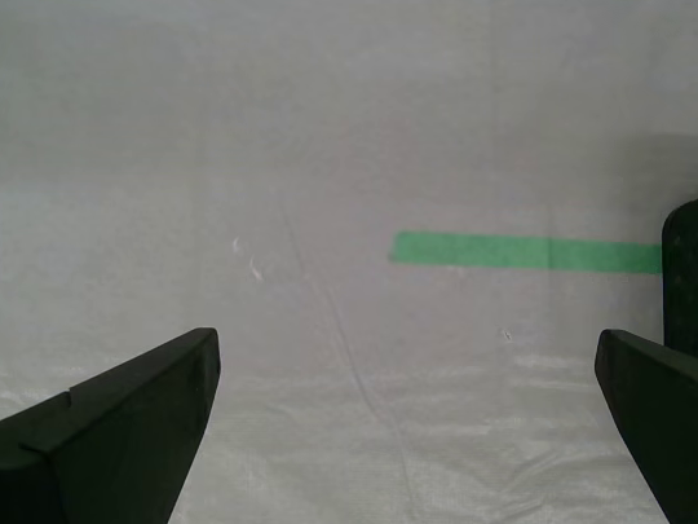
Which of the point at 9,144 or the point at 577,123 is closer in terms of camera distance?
the point at 9,144

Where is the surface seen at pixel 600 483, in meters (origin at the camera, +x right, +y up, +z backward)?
(0.145, -0.128, -0.284)

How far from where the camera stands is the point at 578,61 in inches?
12.45

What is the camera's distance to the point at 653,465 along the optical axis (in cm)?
8.6

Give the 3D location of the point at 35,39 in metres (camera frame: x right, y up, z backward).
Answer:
(-0.180, 0.128, -0.293)

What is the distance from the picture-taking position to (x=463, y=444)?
28.1 centimetres

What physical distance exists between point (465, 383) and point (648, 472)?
20.0 centimetres

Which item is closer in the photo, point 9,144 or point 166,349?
point 166,349

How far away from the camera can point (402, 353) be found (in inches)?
11.21

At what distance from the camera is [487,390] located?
286mm

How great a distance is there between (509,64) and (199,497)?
1.015 ft

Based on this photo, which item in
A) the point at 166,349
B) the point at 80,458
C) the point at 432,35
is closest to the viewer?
the point at 80,458

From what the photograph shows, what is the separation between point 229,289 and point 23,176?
130 millimetres

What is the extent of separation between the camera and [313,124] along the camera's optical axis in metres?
0.297

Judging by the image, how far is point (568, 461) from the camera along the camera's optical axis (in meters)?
0.285

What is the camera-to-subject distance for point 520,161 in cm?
30.5

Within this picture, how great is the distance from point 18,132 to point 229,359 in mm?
174

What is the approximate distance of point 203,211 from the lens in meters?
0.286

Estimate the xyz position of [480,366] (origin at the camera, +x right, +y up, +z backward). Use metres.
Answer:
(0.075, -0.060, -0.287)

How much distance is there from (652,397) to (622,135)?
27.6 cm

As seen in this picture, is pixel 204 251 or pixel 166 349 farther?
pixel 204 251

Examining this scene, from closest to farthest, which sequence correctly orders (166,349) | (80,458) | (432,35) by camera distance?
(80,458), (166,349), (432,35)

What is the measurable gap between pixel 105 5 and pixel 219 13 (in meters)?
0.066
